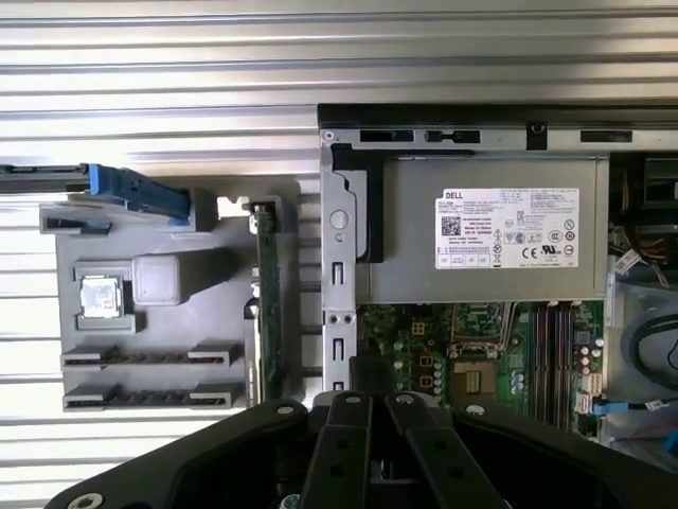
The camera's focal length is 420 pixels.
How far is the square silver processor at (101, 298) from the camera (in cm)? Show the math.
True size ≈ 3.5 cm
Edges: (101, 277), (101, 317)
Size in the image = 317 - 277 = 40 px
Depth = focal length × true size / size in the image = 420 × 3.5 / 40 = 36.8 cm
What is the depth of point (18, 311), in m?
0.377
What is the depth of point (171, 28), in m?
0.365
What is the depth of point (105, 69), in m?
0.366
